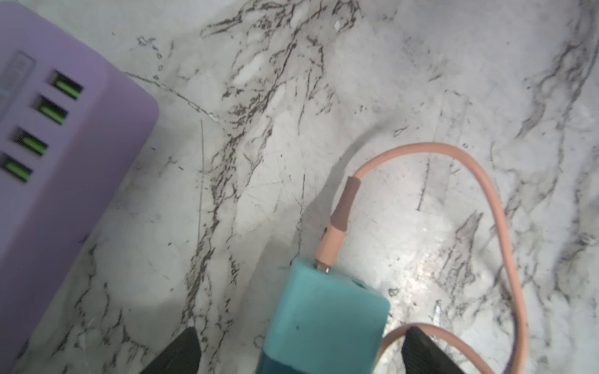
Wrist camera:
How far off is the teal cube charger at [321, 337] from whoever took this picture?
A) 15.6cm
B) 8.2cm

B

the depth at the purple power strip at [35, 169]?
A) 7.8cm
B) 4.0cm

A

Distance of the point at [52, 338] from the lens?
A) 6.0cm
B) 2.2cm
C) 3.7cm
D) 10.0cm

D

Find the depth of the point at [205, 7].
A) 25.1cm
B) 11.7cm
C) 5.4cm

B

depth from camera for the point at [48, 158]
A) 36.8cm
B) 17.0cm
C) 7.8cm

C

How far from the camera would you say the point at [543, 30] is?
A) 27.1cm
B) 12.6cm

B

Find the distance between the teal cube charger at [321, 337] and the purple power strip at [35, 169].
A) 10.8cm
B) 5.8cm

A

Would the point at [250, 181] be more than 30cm from the camera in this shot?
A) No
B) Yes

A

